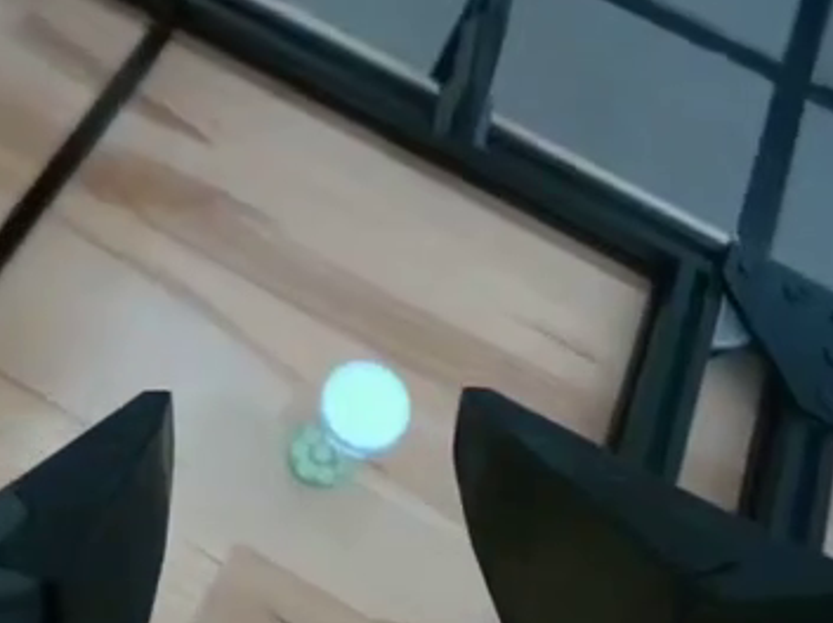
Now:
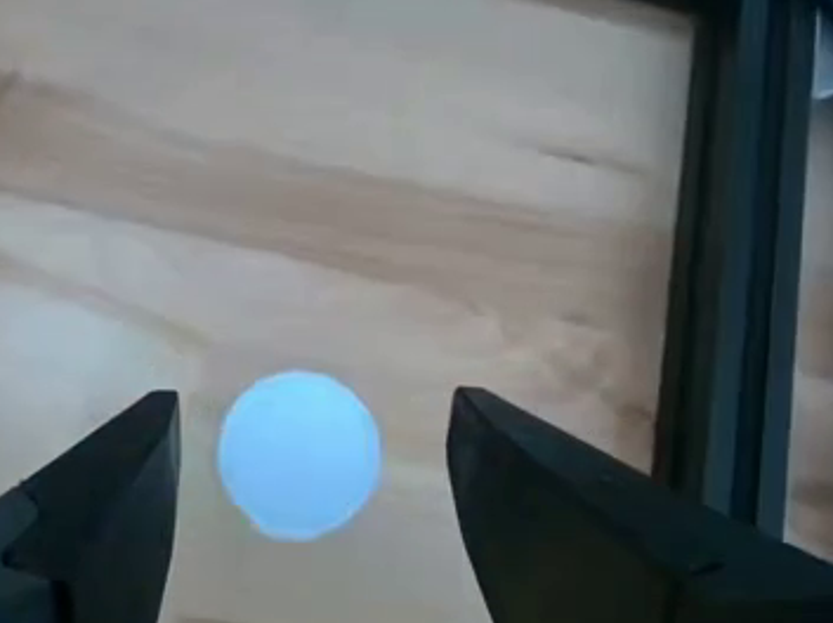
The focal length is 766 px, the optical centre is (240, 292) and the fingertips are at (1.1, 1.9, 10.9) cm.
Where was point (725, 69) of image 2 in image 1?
[661, 314]
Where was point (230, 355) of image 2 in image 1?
[314, 390]
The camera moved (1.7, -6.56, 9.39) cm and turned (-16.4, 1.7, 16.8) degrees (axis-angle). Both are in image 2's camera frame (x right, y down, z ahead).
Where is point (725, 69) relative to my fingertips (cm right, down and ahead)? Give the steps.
In image 1: (661, 314)
Lens distortion: small
Without the rotation = (661, 314) rotated by (16.4, -1.7, -16.8) degrees = (610, -32)
Disparity in x = 610 - 725 = -115 px
Pixels from centre = 610 - 240 = 370 px
Depth = (focal length · move right - pixels from centre · move ahead) / disparity = (766 · 1.7 - 370 · 9.39) / (-115) = (1302.2 - 3474.3) / (-115) = -2172.1 / (-115) = 18.9 cm
Right of the camera ≈ 12.1 cm
Down from the camera ≈ -5.6 cm
Offset = (right, down, depth) - fingertips = (12.1, -5.6, 18.9) - (1.1, 1.9, 10.9) = (11.0, -7.5, 8.0) cm
Would the fingertips close on that exact spot? no
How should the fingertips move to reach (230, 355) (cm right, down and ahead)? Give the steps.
In image 1: (314, 390)
Lens distortion: small
Without the rotation = (314, 390) rotated by (16.4, -1.7, -16.8) degrees = (285, 150)
Disparity in y = 150 - 355 = -205 px
Pixels from centre = 150 - 292 = -142 px
Depth = (focal length · move down - pixels from centre · move ahead) / disparity = (766 · (-6.56) - (-142) · 9.39) / (-205) = (-5024.96 - (-1333.38)) / (-205) = -3691.58 / (-205) = 18.0 cm
Right of the camera = (x - centre x) · depth / focal length = (230 - 240) · 18.0 / 766 = -0.2 cm
Down from the camera = (y - centre y) · depth / focal length = (355 - 292) · 18.0 / 766 = 1.5 cm
Offset = (right, down, depth) - fingertips = (-0.2, 1.5, 18.0) - (1.1, 1.9, 10.9) = (-1.3, -0.4, 7.1) cm
Would the fingertips close on that exact spot? no
